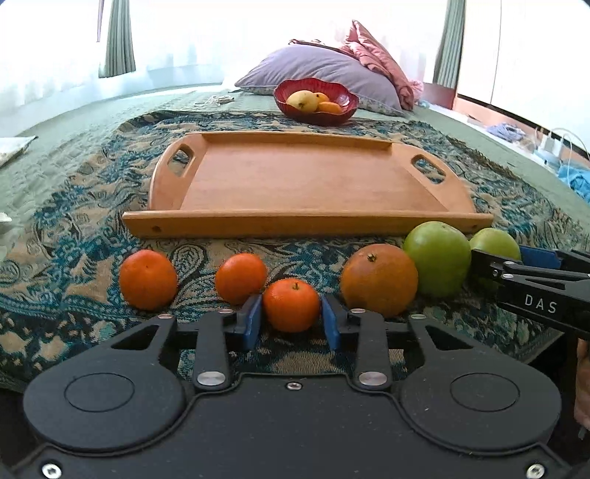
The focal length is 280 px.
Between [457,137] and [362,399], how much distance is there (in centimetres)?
93.0

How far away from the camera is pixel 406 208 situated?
28.5cm

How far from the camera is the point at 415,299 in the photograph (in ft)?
0.597

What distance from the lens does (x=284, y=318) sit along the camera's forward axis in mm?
137

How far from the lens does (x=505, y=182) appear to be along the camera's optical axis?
0.437 metres

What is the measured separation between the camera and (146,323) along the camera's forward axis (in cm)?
8.4

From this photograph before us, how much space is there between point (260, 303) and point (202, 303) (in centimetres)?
5.9

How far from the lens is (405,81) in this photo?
997 mm

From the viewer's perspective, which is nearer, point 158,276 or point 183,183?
point 158,276

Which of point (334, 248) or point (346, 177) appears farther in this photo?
point (346, 177)

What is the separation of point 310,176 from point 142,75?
1769mm

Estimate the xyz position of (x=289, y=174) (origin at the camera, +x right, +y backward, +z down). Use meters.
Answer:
(-0.005, -0.327, -0.069)

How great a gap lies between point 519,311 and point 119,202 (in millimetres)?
347

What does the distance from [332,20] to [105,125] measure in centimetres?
145.7

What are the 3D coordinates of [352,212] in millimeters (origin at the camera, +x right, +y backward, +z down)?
(50, -229, -17)

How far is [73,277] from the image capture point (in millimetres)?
158

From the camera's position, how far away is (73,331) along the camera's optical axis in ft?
0.419

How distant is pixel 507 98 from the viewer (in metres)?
1.010

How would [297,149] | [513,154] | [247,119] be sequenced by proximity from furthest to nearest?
1. [513,154]
2. [247,119]
3. [297,149]

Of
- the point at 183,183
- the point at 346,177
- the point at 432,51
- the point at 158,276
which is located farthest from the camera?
the point at 432,51

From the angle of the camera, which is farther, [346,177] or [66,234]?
[346,177]

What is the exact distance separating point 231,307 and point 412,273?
0.118 m

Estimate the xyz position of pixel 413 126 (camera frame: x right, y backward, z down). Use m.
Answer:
(0.368, -0.746, -0.327)
